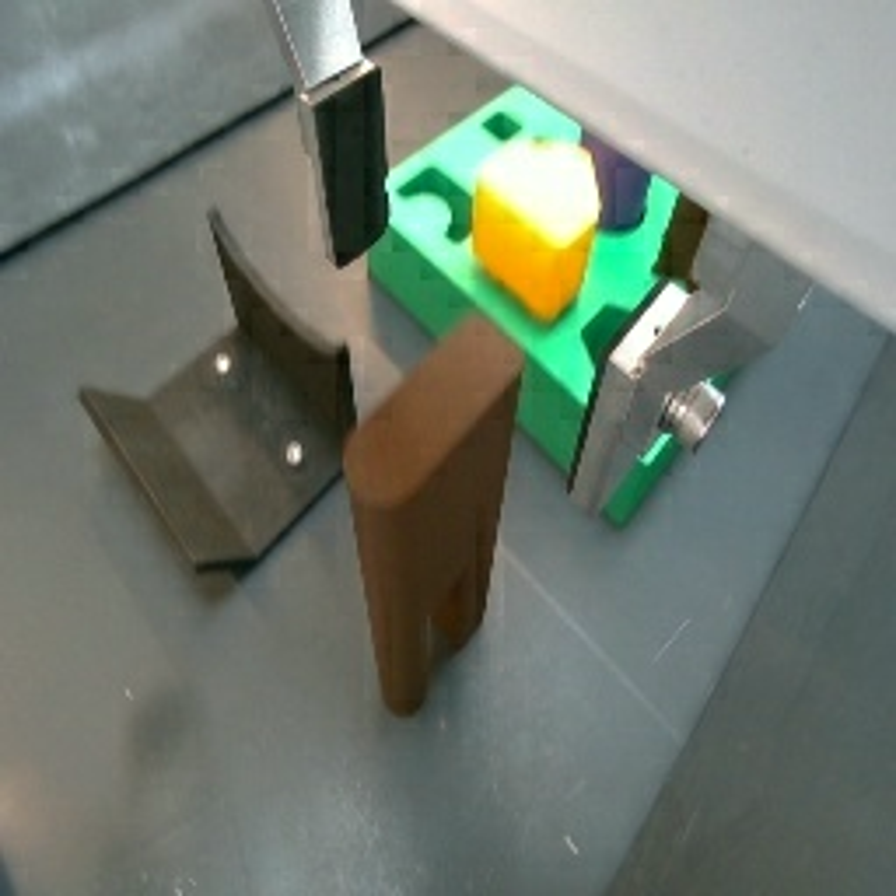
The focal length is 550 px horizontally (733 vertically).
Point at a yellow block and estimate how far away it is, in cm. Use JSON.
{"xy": [537, 204], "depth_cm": 28.4}
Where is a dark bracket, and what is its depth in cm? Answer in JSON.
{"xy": [250, 435], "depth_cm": 33.1}
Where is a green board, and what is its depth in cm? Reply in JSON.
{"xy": [425, 260], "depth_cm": 34.5}
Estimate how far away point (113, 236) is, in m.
0.421
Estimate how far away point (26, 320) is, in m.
0.379
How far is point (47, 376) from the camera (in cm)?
35.8
